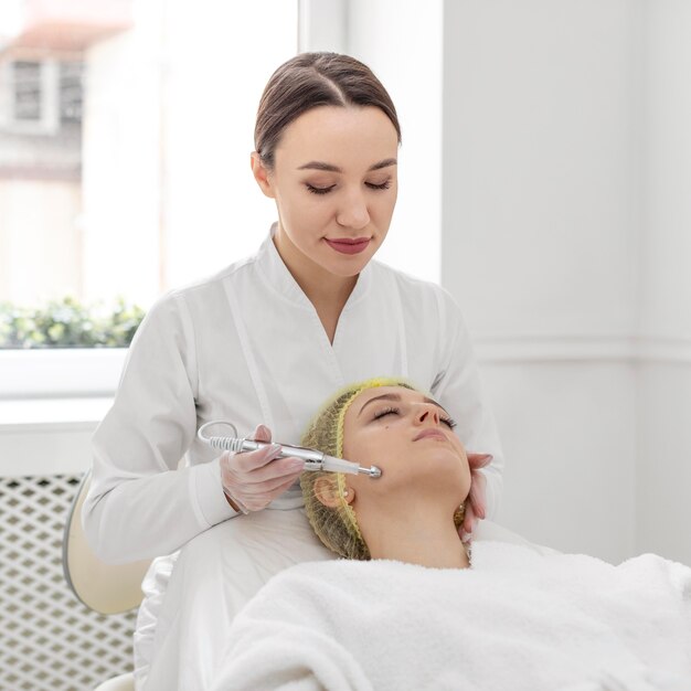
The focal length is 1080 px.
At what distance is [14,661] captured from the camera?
234 centimetres

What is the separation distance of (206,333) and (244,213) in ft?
3.80

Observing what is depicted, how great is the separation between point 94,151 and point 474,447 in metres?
1.34

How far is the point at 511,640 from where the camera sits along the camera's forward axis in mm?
1243

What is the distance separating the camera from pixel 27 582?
2346mm

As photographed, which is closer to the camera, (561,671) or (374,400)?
(561,671)

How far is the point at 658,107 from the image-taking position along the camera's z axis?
2336mm

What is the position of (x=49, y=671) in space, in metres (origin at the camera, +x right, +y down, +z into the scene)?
(-0.64, 0.71, 2.34)

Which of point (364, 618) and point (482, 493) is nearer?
point (364, 618)

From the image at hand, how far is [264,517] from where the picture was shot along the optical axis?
5.12ft

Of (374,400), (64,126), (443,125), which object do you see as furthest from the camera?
(64,126)

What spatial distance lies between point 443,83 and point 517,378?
64 cm

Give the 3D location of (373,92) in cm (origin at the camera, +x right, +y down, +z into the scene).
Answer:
(4, -35, 150)

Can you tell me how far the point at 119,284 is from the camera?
265 centimetres

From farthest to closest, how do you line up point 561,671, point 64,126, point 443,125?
1. point 64,126
2. point 443,125
3. point 561,671

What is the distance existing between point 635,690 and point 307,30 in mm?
1805

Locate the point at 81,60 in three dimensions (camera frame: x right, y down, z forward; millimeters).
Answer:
(-630, -680, 2580)

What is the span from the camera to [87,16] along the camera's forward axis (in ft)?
8.43

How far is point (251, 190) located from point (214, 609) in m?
1.51

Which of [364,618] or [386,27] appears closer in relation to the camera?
[364,618]

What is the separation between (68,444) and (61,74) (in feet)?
2.98

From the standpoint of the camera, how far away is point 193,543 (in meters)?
1.50

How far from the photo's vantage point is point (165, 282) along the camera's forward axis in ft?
8.80
